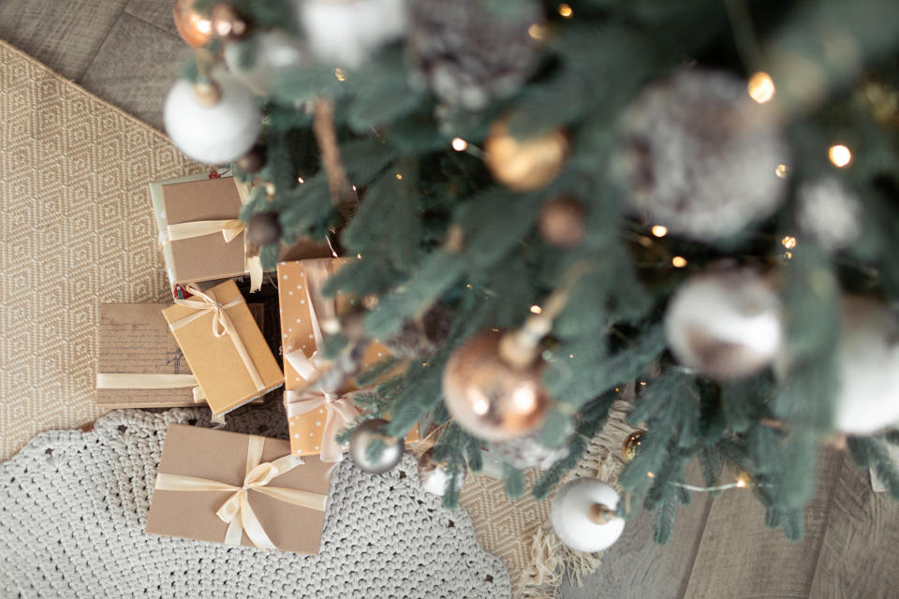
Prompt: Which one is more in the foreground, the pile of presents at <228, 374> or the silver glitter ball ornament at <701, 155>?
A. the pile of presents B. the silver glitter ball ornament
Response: B.

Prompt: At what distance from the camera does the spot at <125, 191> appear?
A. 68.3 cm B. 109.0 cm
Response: B.

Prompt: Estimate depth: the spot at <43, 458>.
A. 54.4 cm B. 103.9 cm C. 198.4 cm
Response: B.

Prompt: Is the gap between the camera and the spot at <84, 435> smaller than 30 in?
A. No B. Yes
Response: A.

